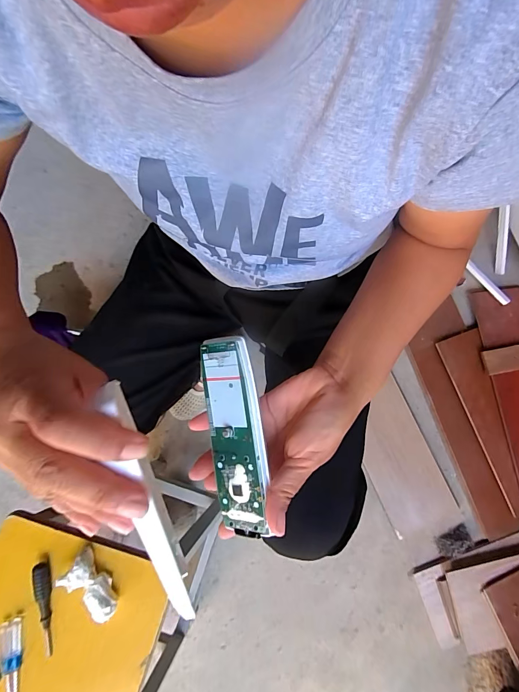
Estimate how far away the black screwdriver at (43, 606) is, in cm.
40.3
